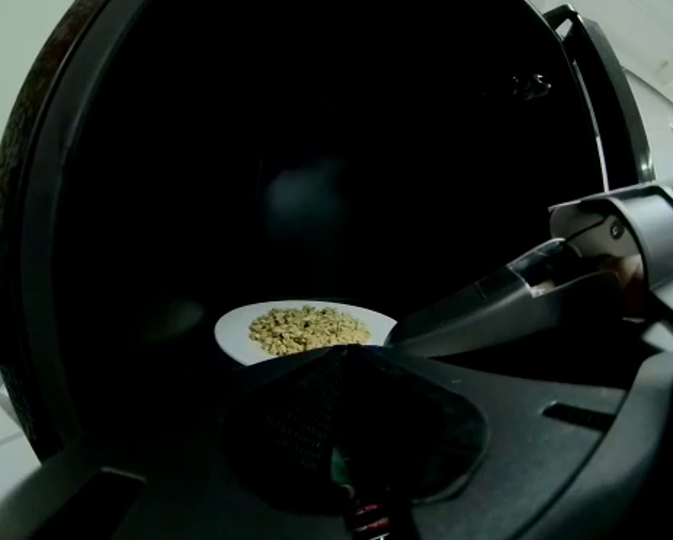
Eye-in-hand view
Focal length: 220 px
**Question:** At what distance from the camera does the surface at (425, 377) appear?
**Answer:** 69 mm

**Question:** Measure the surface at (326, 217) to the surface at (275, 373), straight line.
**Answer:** 299 mm

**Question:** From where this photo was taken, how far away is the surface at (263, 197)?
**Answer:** 315 mm

